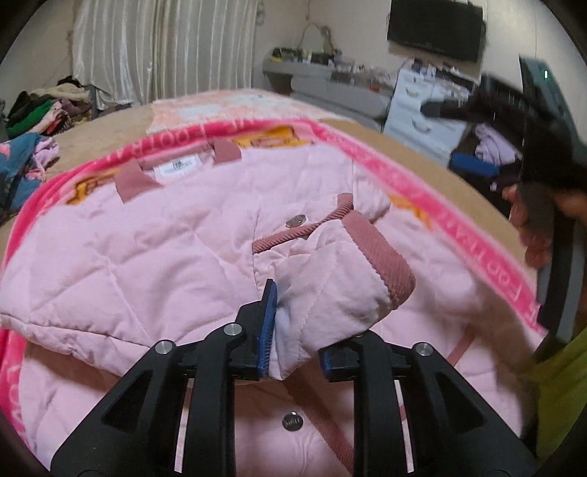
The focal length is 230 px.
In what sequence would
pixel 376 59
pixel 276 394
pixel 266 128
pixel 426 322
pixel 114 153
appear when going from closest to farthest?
pixel 276 394 < pixel 426 322 < pixel 114 153 < pixel 266 128 < pixel 376 59

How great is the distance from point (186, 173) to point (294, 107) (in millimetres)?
752

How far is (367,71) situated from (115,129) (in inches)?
76.07

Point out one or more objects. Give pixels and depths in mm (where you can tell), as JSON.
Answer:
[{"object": "ribbed dusty-rose cuff", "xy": [382, 253]}, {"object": "snap button", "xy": [296, 221], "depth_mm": 205}, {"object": "yellow-green sleeve", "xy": [561, 385]}]

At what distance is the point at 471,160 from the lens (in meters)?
0.184

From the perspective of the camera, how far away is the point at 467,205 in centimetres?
42.5

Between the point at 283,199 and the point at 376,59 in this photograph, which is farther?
the point at 376,59

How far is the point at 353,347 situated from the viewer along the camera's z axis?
71 millimetres

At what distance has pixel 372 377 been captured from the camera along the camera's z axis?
5.4 cm

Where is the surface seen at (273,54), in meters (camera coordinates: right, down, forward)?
(-0.243, -2.245, 2.177)

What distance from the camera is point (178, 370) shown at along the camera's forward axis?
0.189ft

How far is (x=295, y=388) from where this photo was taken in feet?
0.427

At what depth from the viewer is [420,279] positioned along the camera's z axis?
21.5 centimetres

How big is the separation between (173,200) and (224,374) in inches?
9.00

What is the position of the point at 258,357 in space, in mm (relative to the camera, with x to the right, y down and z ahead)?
(-11, 41, 66)

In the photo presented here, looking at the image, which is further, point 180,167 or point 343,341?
point 180,167

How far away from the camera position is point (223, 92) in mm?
1231

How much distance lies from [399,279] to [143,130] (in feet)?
2.943
